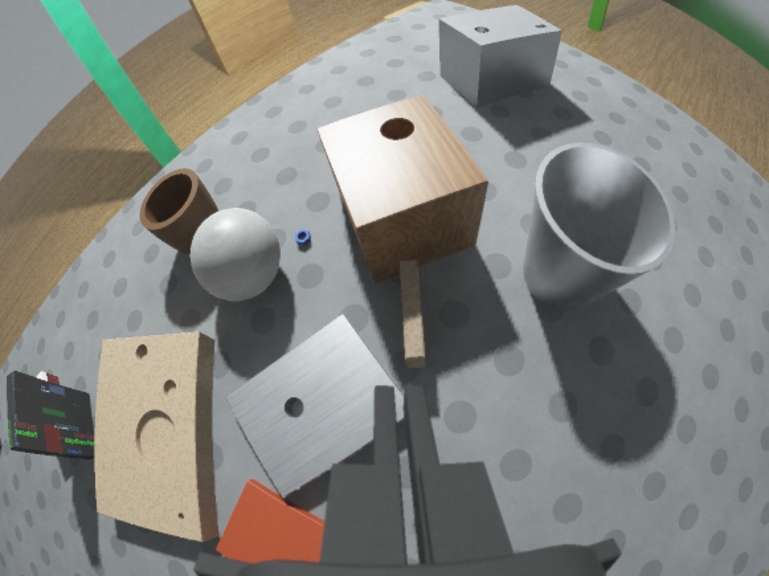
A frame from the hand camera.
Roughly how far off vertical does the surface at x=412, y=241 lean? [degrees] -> 0
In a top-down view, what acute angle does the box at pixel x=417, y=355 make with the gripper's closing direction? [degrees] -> 87
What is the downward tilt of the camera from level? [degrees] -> 66
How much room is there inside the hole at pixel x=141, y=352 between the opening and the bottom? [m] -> 0.006
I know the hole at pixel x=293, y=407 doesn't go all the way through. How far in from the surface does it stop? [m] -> 0.012
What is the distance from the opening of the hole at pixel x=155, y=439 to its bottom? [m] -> 0.004
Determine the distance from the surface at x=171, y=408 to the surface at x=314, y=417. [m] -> 0.091
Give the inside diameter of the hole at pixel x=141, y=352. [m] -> 0.012
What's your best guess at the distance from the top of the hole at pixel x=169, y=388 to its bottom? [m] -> 0.004
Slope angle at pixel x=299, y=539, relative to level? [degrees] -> 0
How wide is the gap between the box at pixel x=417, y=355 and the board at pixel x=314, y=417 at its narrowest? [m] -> 0.011
